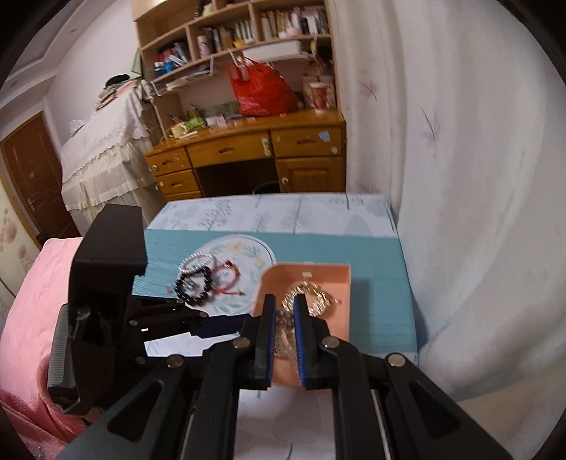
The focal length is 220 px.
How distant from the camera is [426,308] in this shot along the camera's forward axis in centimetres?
29.2

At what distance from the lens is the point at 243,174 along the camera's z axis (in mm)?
1413

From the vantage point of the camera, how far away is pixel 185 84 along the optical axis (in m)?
0.908

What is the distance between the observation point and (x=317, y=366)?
2.73 inches

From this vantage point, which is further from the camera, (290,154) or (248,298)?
(290,154)

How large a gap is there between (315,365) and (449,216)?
23.9cm

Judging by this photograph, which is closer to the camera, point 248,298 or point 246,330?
point 246,330

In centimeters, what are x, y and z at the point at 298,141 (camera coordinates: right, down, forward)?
(6.6, -47.7, 93.0)

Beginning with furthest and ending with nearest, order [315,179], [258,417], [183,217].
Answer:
[315,179]
[183,217]
[258,417]

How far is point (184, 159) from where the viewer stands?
3.541ft

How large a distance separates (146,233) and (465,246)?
71.6cm

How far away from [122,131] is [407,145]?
1.572m

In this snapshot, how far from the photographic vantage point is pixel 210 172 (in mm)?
1246

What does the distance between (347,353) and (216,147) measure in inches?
45.17

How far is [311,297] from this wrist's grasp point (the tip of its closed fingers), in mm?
208

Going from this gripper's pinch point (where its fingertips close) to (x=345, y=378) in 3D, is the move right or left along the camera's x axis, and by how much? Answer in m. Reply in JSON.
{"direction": "right", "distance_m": 0.019}

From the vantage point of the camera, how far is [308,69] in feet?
3.266

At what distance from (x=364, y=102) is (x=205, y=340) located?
68.9cm

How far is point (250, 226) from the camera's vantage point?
482 millimetres

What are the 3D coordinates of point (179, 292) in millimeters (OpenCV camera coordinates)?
(-194, 91, 363)

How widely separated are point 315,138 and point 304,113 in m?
0.231

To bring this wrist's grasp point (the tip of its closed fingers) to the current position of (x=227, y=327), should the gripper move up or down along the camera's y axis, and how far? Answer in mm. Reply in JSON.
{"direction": "down", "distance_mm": 37}

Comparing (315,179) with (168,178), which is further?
(168,178)

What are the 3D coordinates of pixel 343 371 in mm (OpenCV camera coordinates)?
(20, 43, 62)

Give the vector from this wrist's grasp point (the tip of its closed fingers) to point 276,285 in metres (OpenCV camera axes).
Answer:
(-0.014, 0.030, 0.214)

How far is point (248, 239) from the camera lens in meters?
0.453

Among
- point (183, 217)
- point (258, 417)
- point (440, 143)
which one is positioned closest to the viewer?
point (440, 143)
